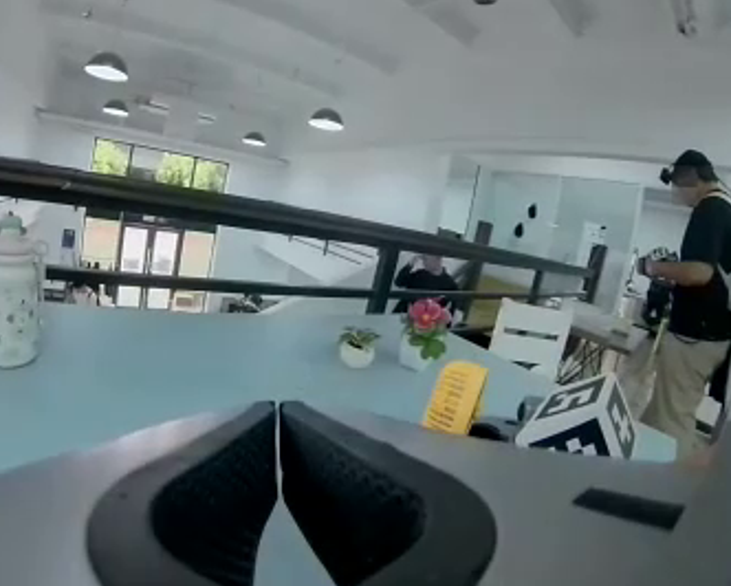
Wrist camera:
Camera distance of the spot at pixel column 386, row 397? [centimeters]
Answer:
56.9 cm.
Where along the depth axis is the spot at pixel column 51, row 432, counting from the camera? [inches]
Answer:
9.4 in.
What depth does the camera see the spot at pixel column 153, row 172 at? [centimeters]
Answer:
530.1 cm.
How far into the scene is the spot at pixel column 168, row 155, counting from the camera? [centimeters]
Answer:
535.6 cm.
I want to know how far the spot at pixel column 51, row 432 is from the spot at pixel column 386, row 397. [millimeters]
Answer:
477 mm.
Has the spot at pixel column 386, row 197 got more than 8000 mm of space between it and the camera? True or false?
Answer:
False.
